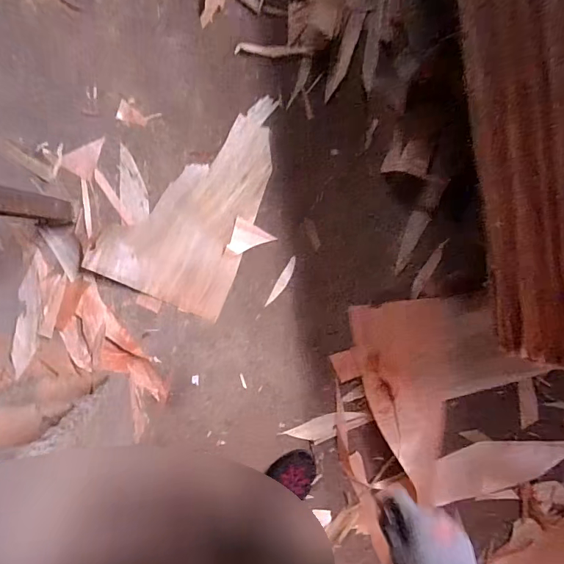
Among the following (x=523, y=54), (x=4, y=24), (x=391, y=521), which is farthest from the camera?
(x=4, y=24)

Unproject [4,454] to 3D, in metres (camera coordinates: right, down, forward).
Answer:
(-0.339, 0.210, 0.510)

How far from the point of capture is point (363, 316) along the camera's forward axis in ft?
3.00

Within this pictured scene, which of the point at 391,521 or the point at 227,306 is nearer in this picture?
the point at 391,521

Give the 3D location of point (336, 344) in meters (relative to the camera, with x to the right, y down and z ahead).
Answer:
(0.120, 0.138, 0.917)

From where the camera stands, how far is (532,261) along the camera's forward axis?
58.1 centimetres

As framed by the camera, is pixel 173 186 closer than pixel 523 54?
No

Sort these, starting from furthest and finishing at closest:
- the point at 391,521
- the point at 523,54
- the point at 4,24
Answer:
1. the point at 4,24
2. the point at 523,54
3. the point at 391,521

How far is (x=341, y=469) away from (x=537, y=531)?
50.4 cm

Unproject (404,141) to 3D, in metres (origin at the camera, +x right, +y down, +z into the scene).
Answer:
(0.256, -0.294, 0.875)

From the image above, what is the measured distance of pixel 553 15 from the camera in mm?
476

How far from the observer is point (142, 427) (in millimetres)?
906

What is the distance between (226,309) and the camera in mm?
901

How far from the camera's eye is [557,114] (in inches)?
19.60

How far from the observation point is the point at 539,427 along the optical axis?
0.98 metres

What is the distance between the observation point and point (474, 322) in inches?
35.26

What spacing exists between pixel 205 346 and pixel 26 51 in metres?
0.71

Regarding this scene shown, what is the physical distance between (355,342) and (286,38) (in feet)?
2.15

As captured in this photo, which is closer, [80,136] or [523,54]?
[523,54]

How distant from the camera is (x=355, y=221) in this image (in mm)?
909

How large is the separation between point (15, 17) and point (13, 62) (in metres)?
0.09

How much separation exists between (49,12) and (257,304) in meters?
0.73

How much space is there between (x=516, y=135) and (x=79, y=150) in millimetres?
792
